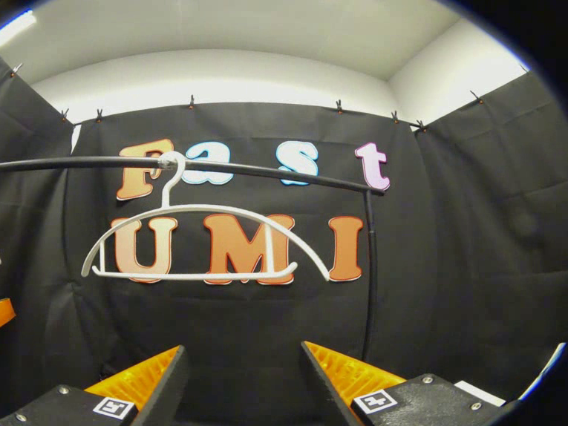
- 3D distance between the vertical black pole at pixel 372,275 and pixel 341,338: 598mm.
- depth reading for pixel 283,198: 1032mm.
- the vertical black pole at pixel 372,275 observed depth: 461mm.
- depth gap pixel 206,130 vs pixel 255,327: 272mm.
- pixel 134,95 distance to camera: 1336mm.
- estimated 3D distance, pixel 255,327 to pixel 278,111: 1206mm.
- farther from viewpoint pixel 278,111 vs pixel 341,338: Pixel 278,111.
